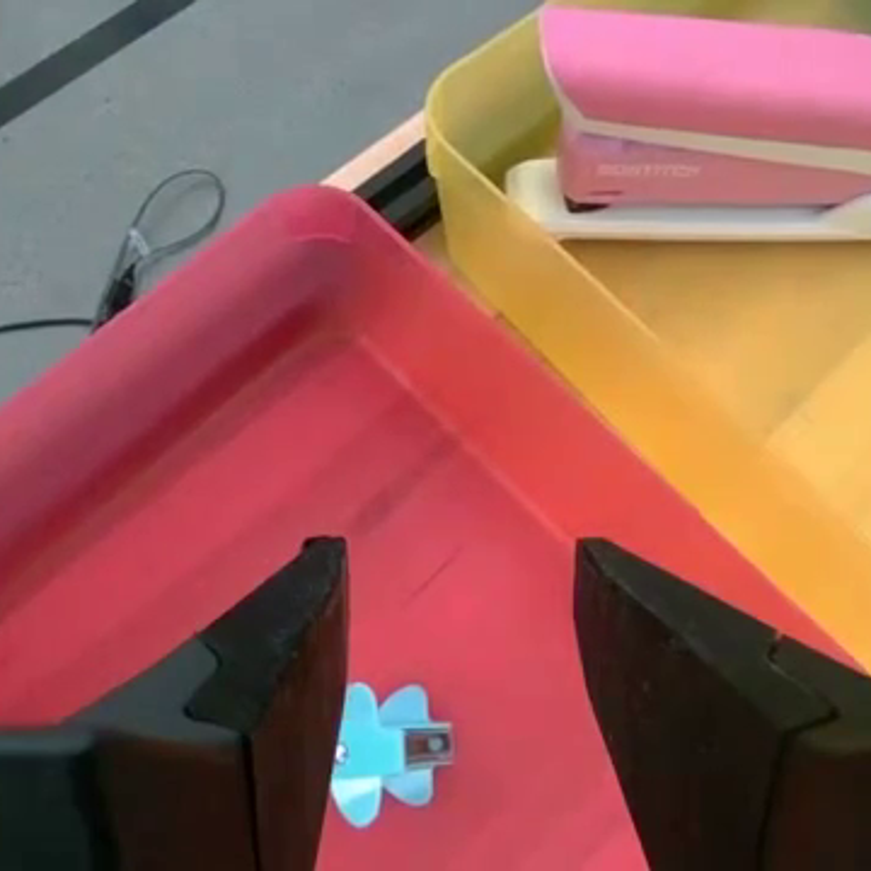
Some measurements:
Tap the light blue stapler remover at pixel (393, 746) on its side nearest the pink stapler at pixel (758, 131). Does it scoot left or right as the camera sees it?
(A) right
(B) left
B
Which side edge of the image, right or left, would the pink stapler at pixel (758, 131) reach if pushed sideways along the longest route out?
(A) left
(B) right
A
If you swept your eyes down from the top edge of the picture, which of the light blue stapler remover at pixel (393, 746) or the pink stapler at pixel (758, 131) would you come to first?
(A) the light blue stapler remover
(B) the pink stapler
B
